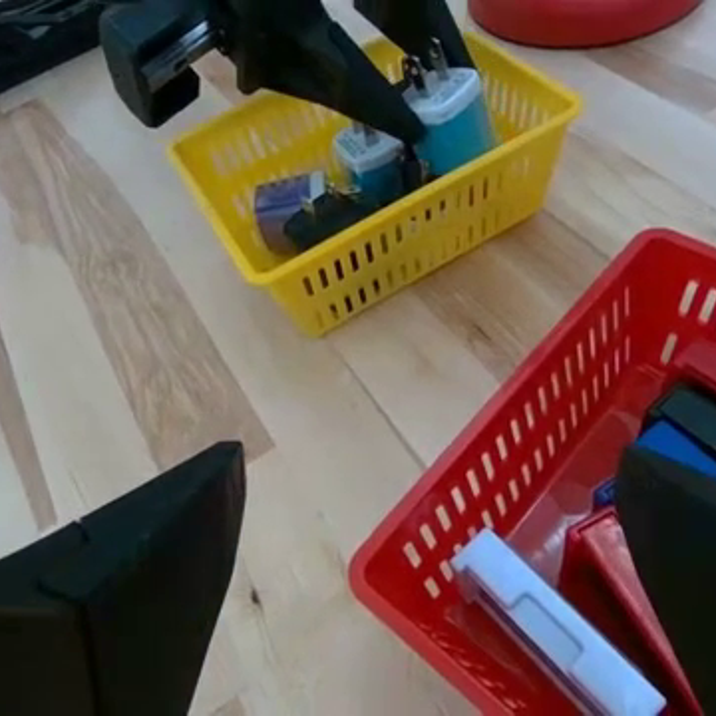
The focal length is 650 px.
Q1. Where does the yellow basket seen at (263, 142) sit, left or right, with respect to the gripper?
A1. Left

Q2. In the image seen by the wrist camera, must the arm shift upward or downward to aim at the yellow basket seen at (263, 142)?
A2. Up

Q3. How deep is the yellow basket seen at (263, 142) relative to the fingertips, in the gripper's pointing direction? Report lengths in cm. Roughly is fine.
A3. Approx. 25 centimeters

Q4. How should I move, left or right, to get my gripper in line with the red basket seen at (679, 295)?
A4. Right

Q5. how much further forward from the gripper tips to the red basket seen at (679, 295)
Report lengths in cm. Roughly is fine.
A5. Approx. 12 centimeters

